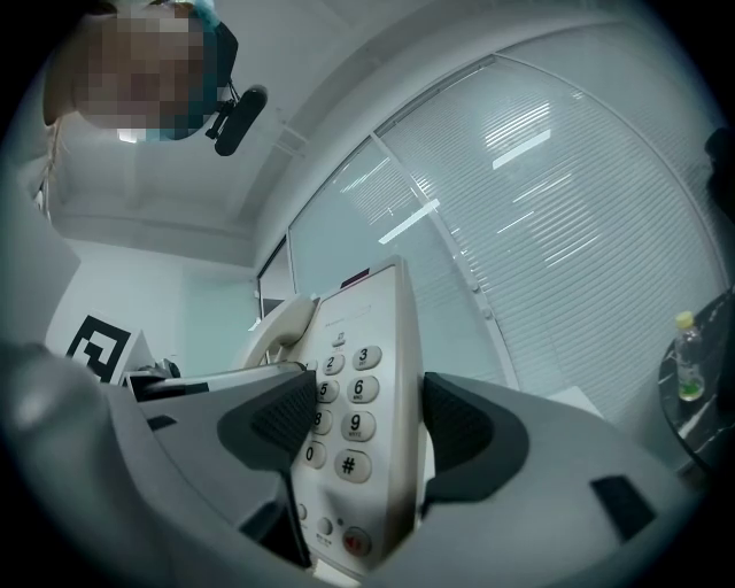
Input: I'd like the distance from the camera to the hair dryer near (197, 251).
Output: I can't tell, because I don't see any hair dryer.
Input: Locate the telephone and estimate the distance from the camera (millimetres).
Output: (345, 333), 114 mm
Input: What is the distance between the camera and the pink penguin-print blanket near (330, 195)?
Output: I can't spot any pink penguin-print blanket.
